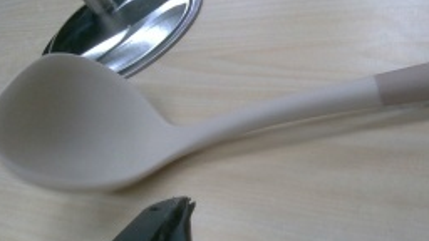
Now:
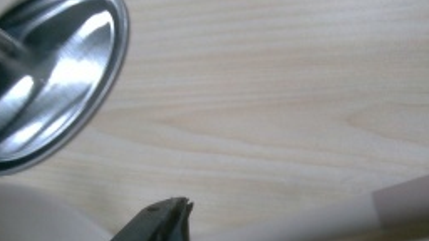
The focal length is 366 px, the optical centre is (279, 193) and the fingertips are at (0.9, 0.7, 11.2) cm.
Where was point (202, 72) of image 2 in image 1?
[254, 27]
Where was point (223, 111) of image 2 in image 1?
[267, 50]
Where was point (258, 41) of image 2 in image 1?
[302, 8]
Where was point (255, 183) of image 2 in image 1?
[283, 94]
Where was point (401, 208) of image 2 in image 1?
[399, 85]
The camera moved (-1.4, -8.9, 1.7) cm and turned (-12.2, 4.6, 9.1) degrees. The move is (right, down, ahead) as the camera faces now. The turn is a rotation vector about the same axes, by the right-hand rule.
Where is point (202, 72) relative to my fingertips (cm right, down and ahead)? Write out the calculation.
Match in image 1: (254, 27)
Lens distortion: small
Without the rotation = (254, 27) rotated by (12.2, -4.6, -9.1) degrees = (182, -72)
Disparity in y = -72 - 72 = -144 px
Pixels from centre = -72 - 193 = -265 px
Depth = (focal length * move down - pixels from centre * move ahead) / disparity = (366 * (-8.9) - (-265) * 1.7) / (-144) = (-3257.4 - (-450.5)) / (-144) = -2806.9 / (-144) = 19.5 cm
Right of the camera = (x - centre x) * depth / focal length = (202 - 279) * 19.5 / 366 = -4.1 cm
Down from the camera = (y - centre y) * depth / focal length = (72 - 193) * 19.5 / 366 = -6.4 cm
From the fingertips = (right, down, depth) - fingertips = (-4.1, -6.4, 19.5) - (0.9, 0.7, 11.2) = (-5.0, -7.1, 8.3) cm
Between the fingers? no
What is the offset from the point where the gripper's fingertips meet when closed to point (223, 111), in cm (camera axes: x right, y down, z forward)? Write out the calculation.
Match in image 1: (267, 50)
Lens distortion: small
Without the rotation = (267, 50) rotated by (12.2, -4.6, -9.1) degrees = (202, -44)
Disparity in y = -44 - 111 = -155 px
Pixels from centre = -44 - 193 = -237 px
Depth = (focal length * move down - pixels from centre * move ahead) / disparity = (366 * (-8.9) - (-237) * 1.7) / (-155) = (-3257.4 - (-402.9)) / (-155) = -2854.5 / (-155) = 18.4 cm
Right of the camera = (x - centre x) * depth / focal length = (223 - 279) * 18.4 / 366 = -2.8 cm
Down from the camera = (y - centre y) * depth / focal length = (111 - 193) * 18.4 / 366 = -4.1 cm
From the fingertips = (right, down, depth) - fingertips = (-2.8, -4.1, 18.4) - (0.9, 0.7, 11.2) = (-3.7, -4.8, 7.2) cm
Between the fingers? no
